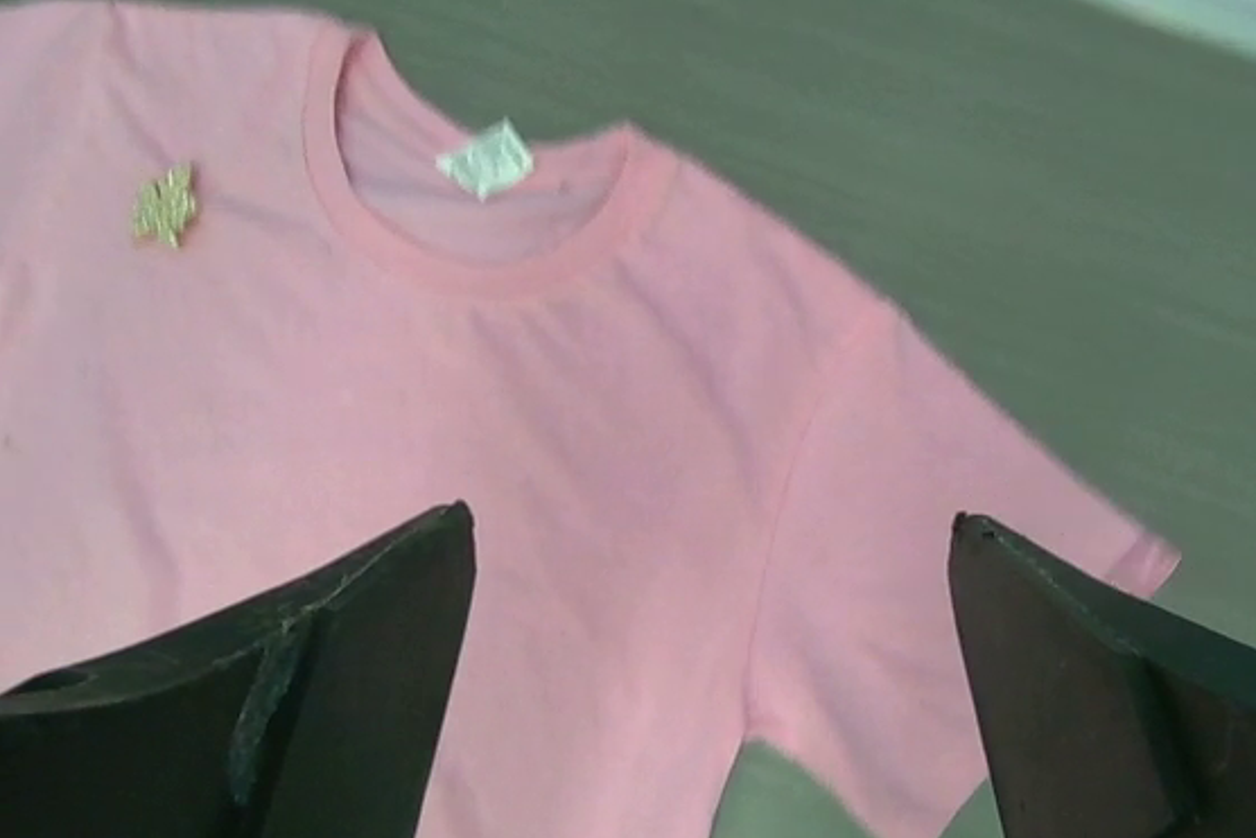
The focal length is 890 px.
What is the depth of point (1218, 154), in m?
0.427
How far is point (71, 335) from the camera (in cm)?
41.9
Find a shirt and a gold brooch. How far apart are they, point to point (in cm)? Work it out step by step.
Shirt: at (712, 457), depth ≈ 40.4 cm
Gold brooch: at (166, 208), depth ≈ 42.9 cm
Gap across the image ≈ 29.4 cm
Depth gap = 42.9 - 40.4 = 2.5 cm
Total distance = sqrt(gap across the image^2 + depth gap^2) = sqrt(29.4^2 + 2.5^2) = 29.5 cm
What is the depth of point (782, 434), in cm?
40.4
